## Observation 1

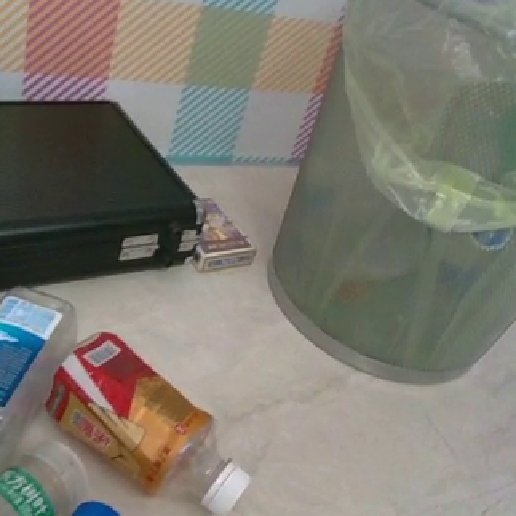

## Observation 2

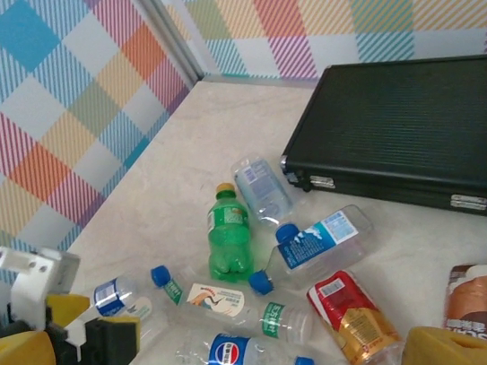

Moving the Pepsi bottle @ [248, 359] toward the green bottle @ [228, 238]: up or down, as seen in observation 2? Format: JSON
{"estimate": "up"}
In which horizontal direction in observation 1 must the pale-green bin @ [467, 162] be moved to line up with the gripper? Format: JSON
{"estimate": "left"}
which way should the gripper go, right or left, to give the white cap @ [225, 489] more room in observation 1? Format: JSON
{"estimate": "left"}
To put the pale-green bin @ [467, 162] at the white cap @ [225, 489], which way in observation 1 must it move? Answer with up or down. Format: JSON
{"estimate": "down"}
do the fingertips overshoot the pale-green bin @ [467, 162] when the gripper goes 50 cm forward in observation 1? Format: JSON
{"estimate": true}
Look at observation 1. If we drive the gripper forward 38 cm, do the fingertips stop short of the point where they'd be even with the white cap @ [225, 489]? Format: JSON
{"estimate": false}
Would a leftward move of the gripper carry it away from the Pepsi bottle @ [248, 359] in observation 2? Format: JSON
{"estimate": true}
